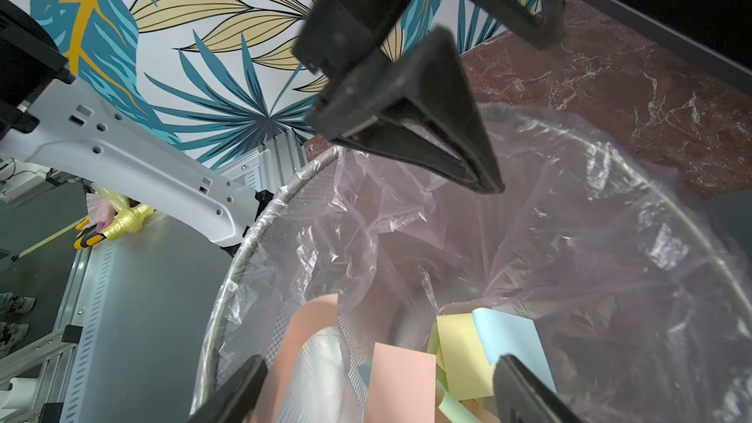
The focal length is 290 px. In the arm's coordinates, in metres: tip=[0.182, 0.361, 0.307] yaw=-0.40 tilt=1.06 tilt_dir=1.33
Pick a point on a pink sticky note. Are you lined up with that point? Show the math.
Pink sticky note: at (402, 396)
Where the gripper would land, going straight down: (438, 389)
Offset right in the picture: about -0.025 m
Offset up in the picture: about -0.004 m
Picture right, in the arm's axes = (cos(yaw), sin(yaw)) = (cos(-0.40), sin(-0.40)) = (0.921, -0.389)
Picture up, in the arm's axes = (-sin(yaw), cos(yaw)) = (0.389, 0.921)
Move = offset right * picture right + offset up * picture up = -0.025 * (0.921, -0.389) + (-0.004) * (0.389, 0.921) = (-0.025, 0.006) m
Goal = tip + move = (0.182, 0.361) + (-0.025, 0.006) = (0.157, 0.367) m
Length of the move = sqrt((-0.025)^2 + 0.006^2) = 0.026 m
Lined up (within 0.02 m)? 0.026 >= 0.02, so no
